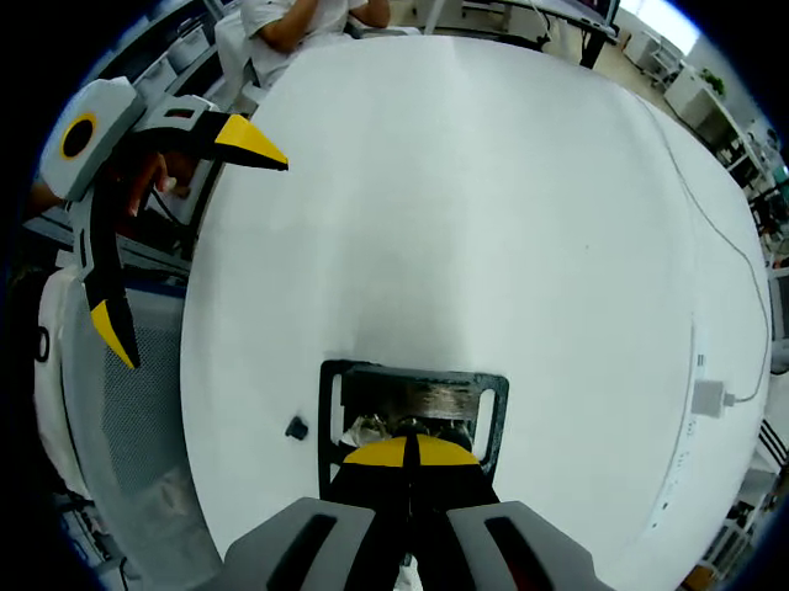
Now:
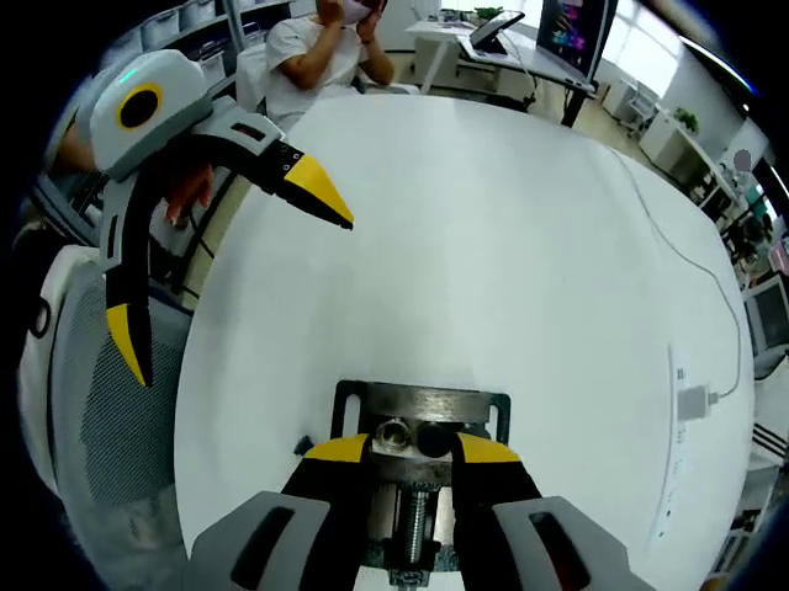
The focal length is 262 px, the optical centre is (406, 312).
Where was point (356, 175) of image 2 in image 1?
[342, 127]
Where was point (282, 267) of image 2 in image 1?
[264, 240]
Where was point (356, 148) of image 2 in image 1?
[342, 97]
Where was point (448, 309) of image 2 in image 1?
[444, 280]
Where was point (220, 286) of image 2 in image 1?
[206, 266]
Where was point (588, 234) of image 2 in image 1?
[611, 193]
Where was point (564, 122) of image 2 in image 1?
[582, 63]
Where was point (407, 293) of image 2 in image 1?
[397, 262]
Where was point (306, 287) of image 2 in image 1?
[289, 261]
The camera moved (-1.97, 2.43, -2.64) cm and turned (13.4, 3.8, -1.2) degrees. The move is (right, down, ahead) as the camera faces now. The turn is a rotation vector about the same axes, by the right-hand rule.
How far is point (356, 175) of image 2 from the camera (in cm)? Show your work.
Match in image 1: (342, 127)
Lens distortion: too large to triangulate
Estimated depth: about 27.7 cm
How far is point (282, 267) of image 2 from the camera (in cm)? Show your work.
Match in image 1: (264, 240)
Lens distortion: too large to triangulate
Estimated depth: about 23.0 cm
